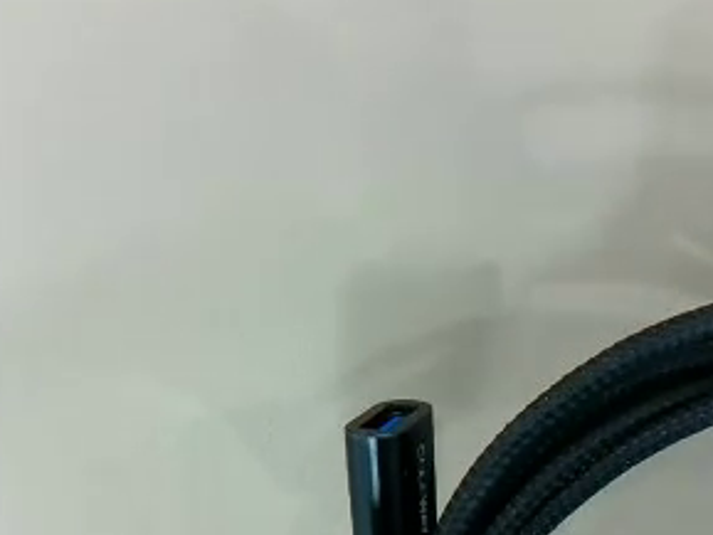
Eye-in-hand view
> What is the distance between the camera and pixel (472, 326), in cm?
16.7 centimeters.
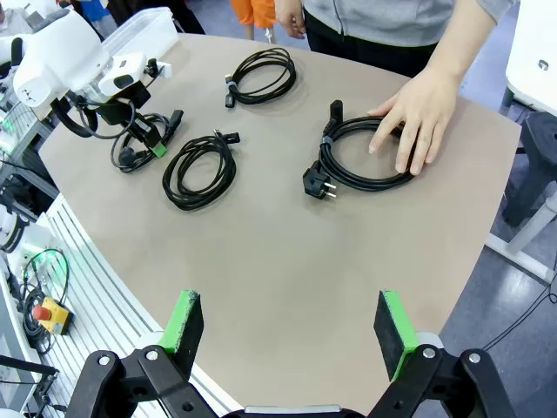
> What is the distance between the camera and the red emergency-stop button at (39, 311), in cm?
59.2 centimeters.
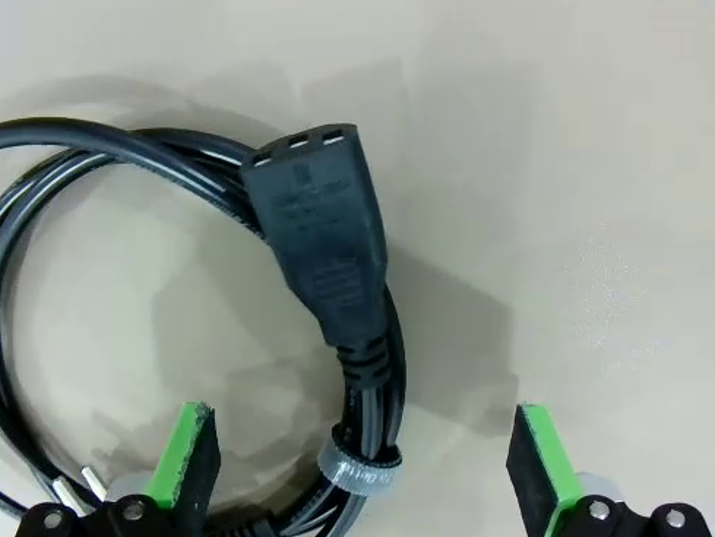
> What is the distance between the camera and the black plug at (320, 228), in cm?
10.0 centimeters.
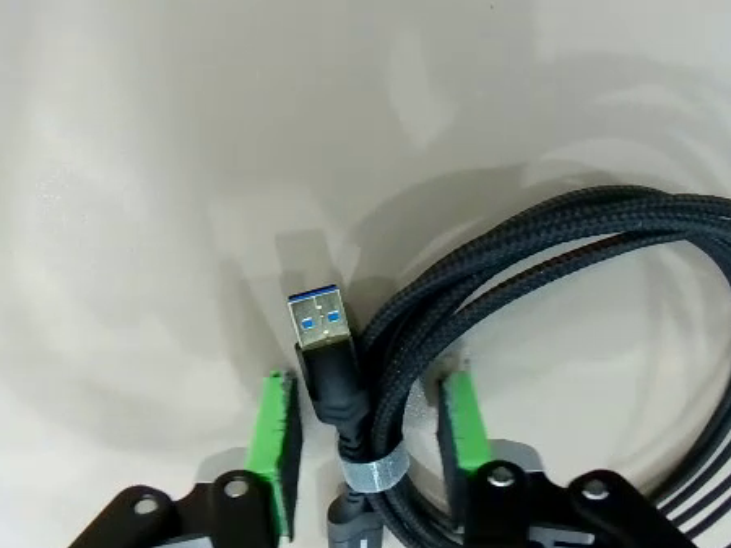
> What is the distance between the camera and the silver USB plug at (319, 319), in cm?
13.1 centimeters.
